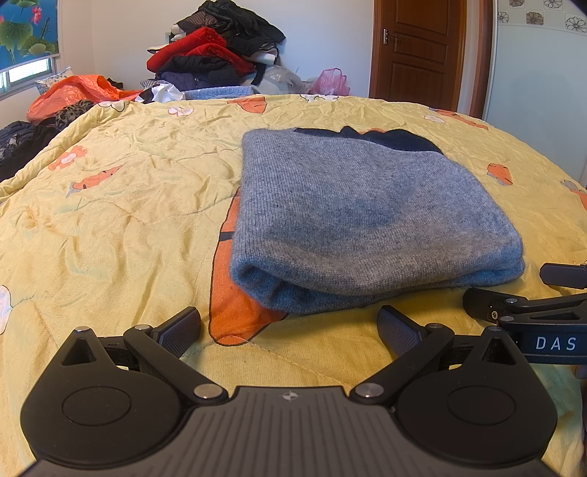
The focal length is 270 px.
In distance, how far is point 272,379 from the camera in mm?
120

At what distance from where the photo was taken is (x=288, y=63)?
6.396ft

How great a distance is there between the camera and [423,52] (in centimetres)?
175.7

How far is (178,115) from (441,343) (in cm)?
58.9

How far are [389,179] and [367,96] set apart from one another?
2.368 metres

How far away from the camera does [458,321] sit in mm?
136

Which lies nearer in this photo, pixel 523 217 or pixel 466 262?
pixel 466 262

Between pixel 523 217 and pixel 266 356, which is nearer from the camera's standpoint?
pixel 266 356

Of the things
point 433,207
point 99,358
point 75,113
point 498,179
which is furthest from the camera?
point 75,113

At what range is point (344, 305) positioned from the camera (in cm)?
14.7

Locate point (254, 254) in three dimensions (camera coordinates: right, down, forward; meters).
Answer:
(-0.015, 0.004, 0.120)

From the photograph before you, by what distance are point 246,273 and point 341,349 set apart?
6.2 cm

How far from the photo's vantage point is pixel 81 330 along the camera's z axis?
0.078 m

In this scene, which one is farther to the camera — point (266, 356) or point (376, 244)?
point (376, 244)

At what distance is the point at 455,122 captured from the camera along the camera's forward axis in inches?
22.49

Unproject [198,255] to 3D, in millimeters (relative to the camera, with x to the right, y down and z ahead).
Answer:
(-64, 8, 187)

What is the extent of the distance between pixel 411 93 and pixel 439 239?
250.1 centimetres

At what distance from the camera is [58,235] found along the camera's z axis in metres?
0.199

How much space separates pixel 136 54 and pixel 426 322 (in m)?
2.879

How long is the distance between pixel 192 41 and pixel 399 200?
1.736 m

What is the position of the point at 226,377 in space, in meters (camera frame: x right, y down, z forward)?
(-0.030, 0.065, 0.121)

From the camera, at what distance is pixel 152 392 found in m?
0.054

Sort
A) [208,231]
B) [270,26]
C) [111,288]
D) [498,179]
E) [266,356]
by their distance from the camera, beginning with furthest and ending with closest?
[270,26]
[498,179]
[208,231]
[111,288]
[266,356]
